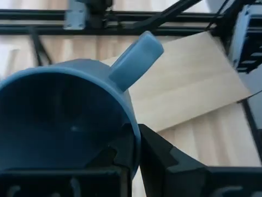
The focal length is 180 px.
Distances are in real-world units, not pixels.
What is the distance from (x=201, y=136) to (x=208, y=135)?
0.053 feet

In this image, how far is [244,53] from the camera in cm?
59.8

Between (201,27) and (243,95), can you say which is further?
(201,27)

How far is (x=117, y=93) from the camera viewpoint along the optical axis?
0.08m

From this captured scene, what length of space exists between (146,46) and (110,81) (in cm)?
2.5

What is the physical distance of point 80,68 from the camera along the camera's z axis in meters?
0.08

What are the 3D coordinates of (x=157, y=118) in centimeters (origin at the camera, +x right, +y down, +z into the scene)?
(5.5, 4.1, 36.7)

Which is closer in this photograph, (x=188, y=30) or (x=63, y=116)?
(x=63, y=116)

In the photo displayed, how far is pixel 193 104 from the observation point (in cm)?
39.0

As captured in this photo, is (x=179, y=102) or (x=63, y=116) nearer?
(x=63, y=116)

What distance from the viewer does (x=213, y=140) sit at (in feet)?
1.35

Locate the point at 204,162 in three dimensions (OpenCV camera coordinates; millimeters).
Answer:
(158, 137, 389)

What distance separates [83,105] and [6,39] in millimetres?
453

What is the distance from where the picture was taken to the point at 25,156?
4.25 inches

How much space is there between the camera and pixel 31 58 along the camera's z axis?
1.431 feet

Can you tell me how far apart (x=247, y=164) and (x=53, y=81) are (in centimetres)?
43.9

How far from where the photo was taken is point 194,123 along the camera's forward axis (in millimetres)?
422

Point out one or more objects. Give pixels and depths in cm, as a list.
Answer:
- handle [137, 50]: 9.0 cm
